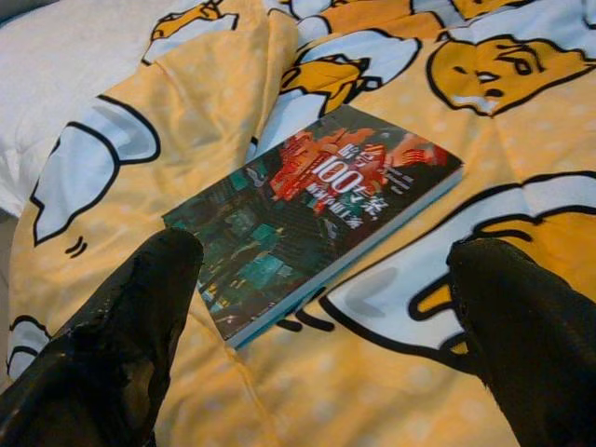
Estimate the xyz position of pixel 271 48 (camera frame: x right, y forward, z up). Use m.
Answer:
(-0.028, 0.388, 0.178)

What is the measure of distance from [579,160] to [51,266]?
1.348ft

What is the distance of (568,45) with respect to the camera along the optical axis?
13.18 inches

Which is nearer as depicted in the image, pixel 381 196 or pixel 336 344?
pixel 336 344

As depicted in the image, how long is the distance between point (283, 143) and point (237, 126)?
0.160 ft

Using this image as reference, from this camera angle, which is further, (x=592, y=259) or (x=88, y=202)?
(x=88, y=202)

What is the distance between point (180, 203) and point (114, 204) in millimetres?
61

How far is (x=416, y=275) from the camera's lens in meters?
0.223

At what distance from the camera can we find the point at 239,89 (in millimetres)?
364

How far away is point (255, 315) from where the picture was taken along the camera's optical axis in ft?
0.766

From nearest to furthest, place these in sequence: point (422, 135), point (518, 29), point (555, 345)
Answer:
1. point (555, 345)
2. point (422, 135)
3. point (518, 29)

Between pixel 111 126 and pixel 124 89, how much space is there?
0.047 metres

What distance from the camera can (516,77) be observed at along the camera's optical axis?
322mm

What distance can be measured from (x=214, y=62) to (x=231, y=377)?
30.4 cm

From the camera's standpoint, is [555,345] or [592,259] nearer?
[555,345]

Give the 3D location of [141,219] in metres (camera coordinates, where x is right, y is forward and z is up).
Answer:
(-0.133, 0.316, 0.001)

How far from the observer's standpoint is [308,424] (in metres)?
0.200

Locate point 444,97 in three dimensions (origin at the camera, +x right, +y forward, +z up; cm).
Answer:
(12.9, 32.8, 10.8)

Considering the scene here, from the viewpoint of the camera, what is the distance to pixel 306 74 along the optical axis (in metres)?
0.401

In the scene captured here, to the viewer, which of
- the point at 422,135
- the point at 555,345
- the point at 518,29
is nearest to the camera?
the point at 555,345

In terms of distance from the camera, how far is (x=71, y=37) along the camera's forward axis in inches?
32.64

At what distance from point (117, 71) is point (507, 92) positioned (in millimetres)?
585

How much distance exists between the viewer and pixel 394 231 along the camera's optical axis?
0.249m
